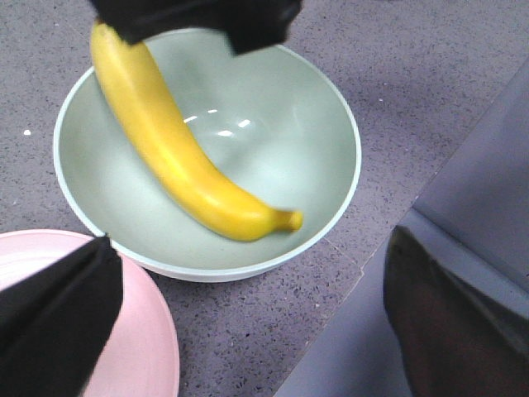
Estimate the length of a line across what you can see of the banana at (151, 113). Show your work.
Physical size ≈ 17.2 cm
Endpoints: (90, 48), (264, 235)
Apparent size = √((264 − 90)² + (235 − 48)²) = 255 px
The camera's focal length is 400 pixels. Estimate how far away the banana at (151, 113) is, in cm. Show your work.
Distance from the camera = focal length × physical size ÷ apparent size = 400 × 17.2 ÷ 255 = 27.0 cm
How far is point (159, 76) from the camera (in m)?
0.28
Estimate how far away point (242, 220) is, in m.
0.29
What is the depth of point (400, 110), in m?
0.43
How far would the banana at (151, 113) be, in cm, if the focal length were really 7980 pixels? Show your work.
Distance from the camera = focal length × physical size ÷ apparent size = 7980 × 17.2 ÷ 255 = 538.3 cm
